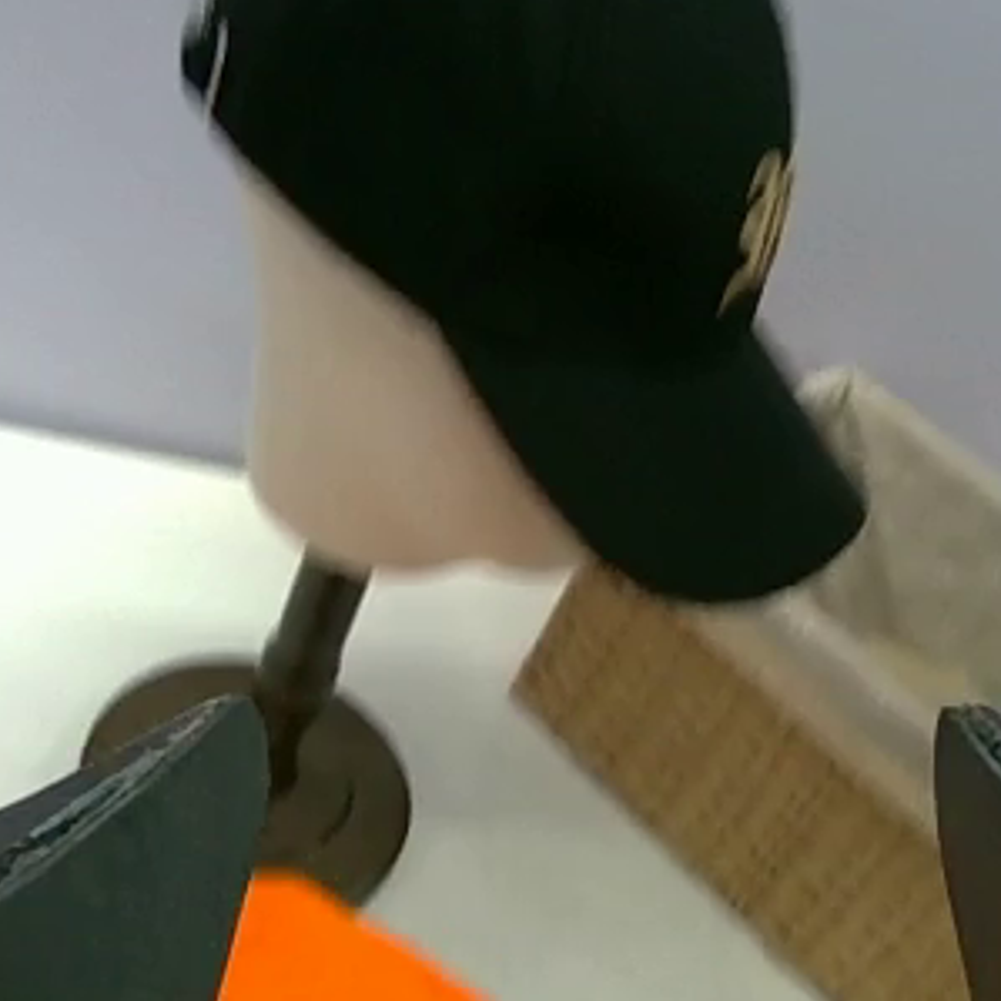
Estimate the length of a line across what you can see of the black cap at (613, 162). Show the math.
Real span ≈ 13.0 cm
Edge pixels: (435, 321), (778, 16)
Span in the image = √((778 − 435)² + (321 − 16)²) = 459 px
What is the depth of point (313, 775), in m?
0.626
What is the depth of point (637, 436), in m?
0.389
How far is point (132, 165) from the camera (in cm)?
66.4
